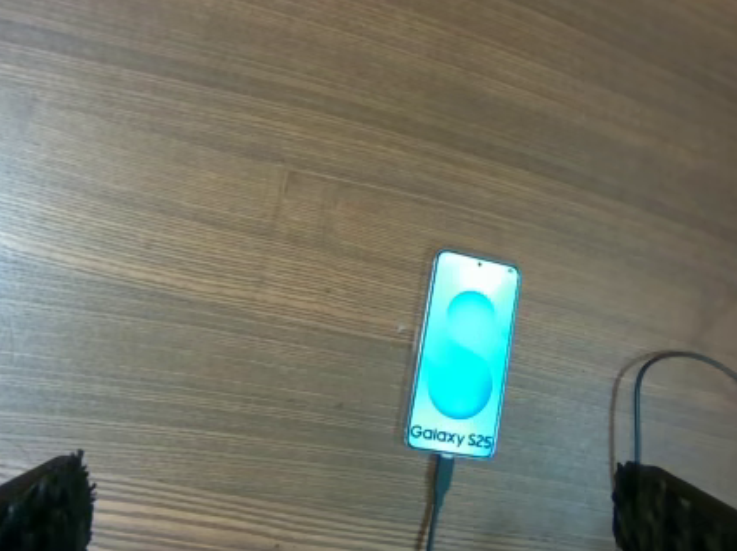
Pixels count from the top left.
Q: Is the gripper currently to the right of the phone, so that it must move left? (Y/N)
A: N
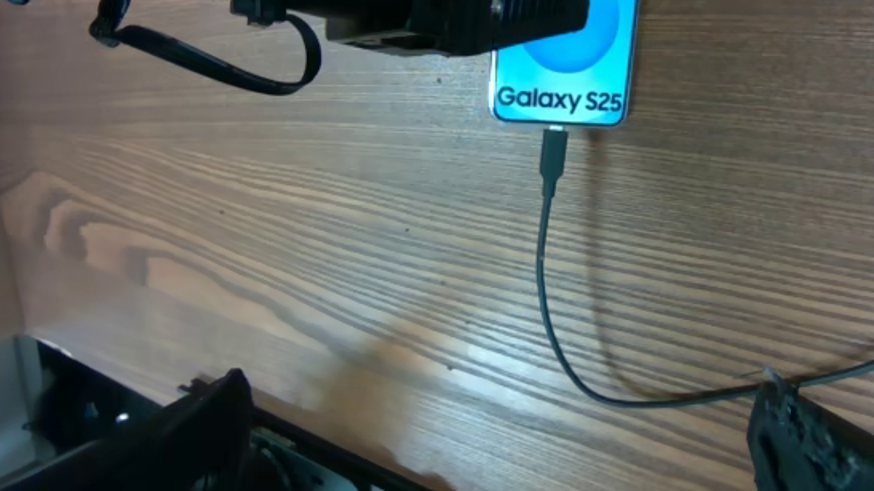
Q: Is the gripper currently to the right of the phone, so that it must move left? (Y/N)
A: N
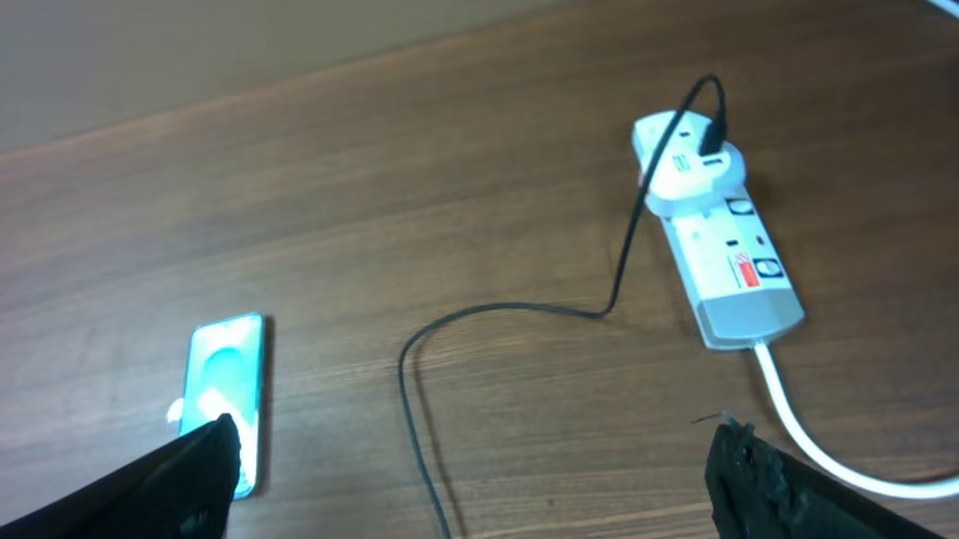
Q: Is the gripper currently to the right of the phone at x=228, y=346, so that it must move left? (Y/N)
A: Y
